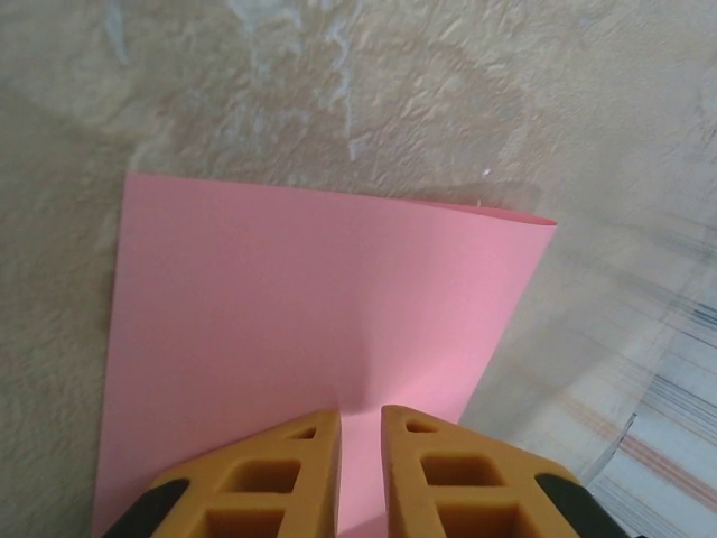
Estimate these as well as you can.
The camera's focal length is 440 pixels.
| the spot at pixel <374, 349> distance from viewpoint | 4 inches |
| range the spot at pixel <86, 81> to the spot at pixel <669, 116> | 7 inches |
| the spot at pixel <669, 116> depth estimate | 6 inches |
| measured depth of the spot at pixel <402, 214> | 3 inches |
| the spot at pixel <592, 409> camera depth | 13 inches |
